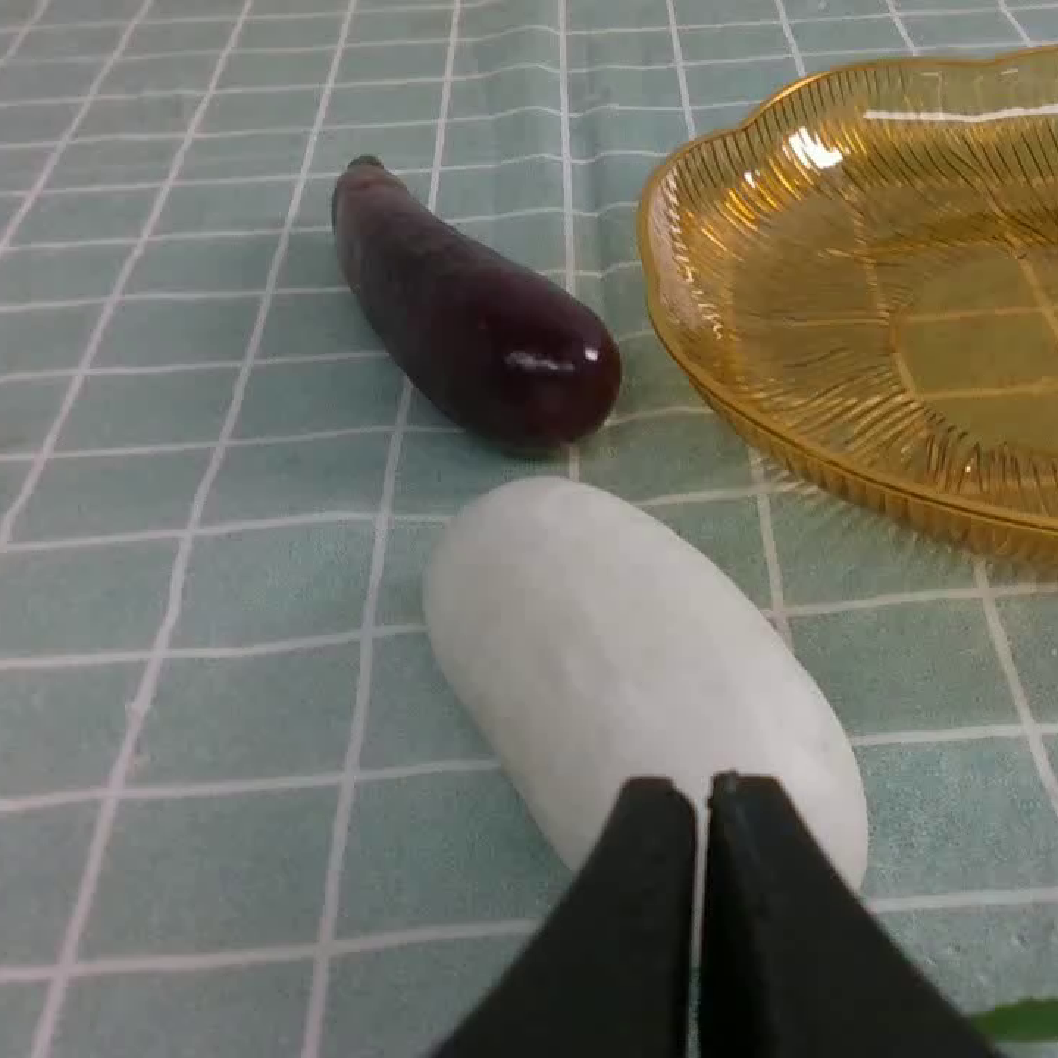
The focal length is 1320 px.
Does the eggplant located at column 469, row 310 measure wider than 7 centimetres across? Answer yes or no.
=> no
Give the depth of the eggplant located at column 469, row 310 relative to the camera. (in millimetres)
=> Estimated at 327 millimetres.
